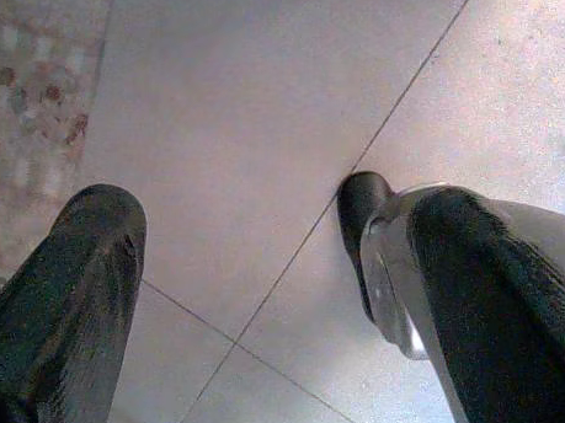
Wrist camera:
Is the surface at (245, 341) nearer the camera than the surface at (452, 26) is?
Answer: no
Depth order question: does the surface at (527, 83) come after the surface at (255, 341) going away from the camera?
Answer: no
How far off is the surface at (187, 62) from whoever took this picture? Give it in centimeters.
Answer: approximately 60.2 cm
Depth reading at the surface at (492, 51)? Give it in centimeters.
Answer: approximately 56.6 cm
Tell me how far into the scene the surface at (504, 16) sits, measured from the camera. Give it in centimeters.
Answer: approximately 55.8 cm
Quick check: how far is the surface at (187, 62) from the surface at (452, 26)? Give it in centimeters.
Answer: approximately 31.0 cm
